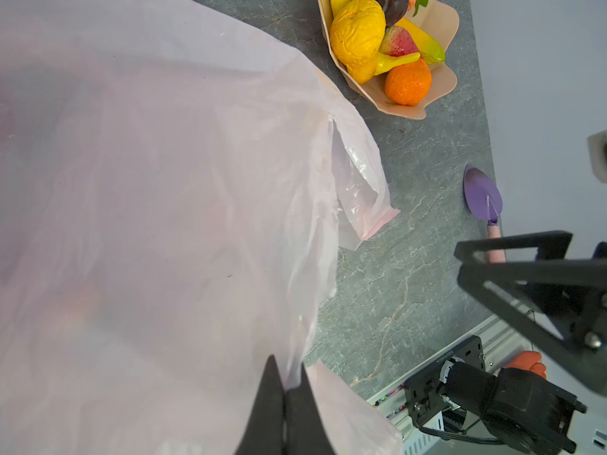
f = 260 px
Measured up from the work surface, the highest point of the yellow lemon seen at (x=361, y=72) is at 6.4 cm.
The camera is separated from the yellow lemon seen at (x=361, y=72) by 32.2 cm.
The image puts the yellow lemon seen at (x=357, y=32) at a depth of 29.1 cm.
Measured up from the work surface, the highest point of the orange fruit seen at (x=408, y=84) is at 8.4 cm.
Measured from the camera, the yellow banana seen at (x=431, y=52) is 35.7 cm away.
